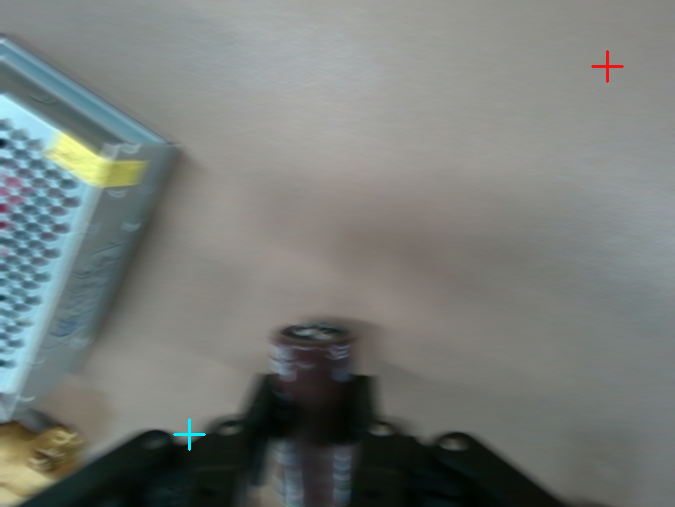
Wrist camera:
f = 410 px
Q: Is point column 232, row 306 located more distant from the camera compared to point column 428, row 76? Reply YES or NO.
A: YES
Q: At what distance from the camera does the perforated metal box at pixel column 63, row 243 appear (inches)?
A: about 5.6 in
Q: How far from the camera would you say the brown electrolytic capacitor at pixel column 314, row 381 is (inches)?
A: about 5.4 in
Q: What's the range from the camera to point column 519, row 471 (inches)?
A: about 3.9 in
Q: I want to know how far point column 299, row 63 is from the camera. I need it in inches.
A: about 5.9 in
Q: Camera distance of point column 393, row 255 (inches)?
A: about 6.5 in
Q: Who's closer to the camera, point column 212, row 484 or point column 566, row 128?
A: point column 212, row 484
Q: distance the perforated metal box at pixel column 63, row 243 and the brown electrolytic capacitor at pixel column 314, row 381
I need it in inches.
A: about 3.9 in
